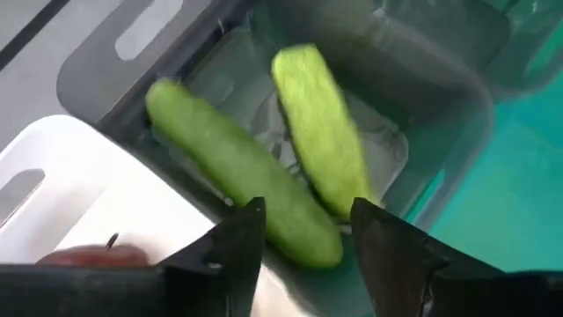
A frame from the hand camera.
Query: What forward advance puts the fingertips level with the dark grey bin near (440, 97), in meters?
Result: 0.073 m
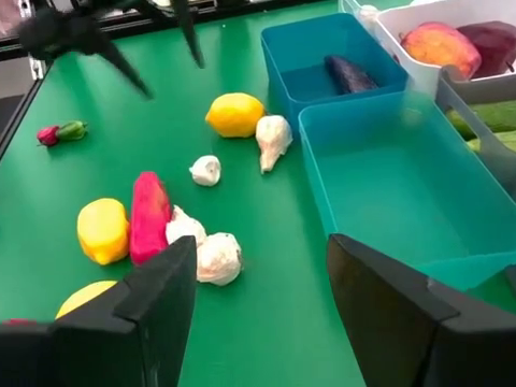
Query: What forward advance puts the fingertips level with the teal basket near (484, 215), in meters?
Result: 0.155 m
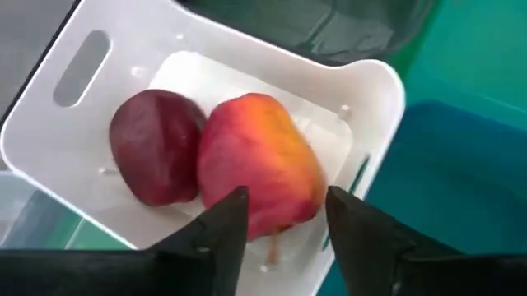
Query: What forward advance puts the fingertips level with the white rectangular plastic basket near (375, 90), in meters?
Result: 0.045 m
